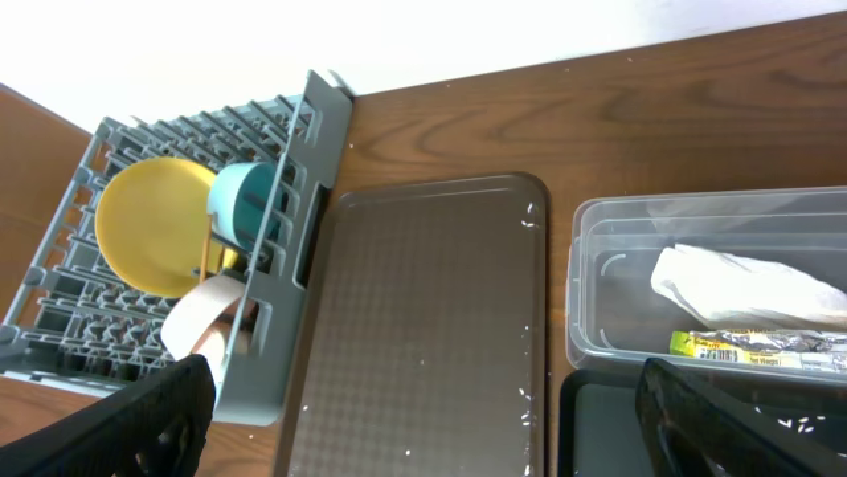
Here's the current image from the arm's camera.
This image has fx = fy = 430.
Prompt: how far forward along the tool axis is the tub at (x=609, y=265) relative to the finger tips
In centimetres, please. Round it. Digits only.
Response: 31

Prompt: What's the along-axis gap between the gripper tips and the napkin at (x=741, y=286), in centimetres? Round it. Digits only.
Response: 24

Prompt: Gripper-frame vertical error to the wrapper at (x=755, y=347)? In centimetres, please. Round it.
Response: 15 down

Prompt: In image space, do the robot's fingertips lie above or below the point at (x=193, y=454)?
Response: Above

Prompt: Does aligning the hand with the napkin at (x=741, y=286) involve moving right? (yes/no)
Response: Yes

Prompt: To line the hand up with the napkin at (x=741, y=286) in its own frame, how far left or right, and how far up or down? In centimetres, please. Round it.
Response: 27 to the right; 12 down

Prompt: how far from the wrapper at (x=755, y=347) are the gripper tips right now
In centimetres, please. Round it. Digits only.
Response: 36

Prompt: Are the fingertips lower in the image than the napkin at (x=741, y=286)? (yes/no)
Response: Yes

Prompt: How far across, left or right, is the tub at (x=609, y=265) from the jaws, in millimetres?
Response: 190 to the right

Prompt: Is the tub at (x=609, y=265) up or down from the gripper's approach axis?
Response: down

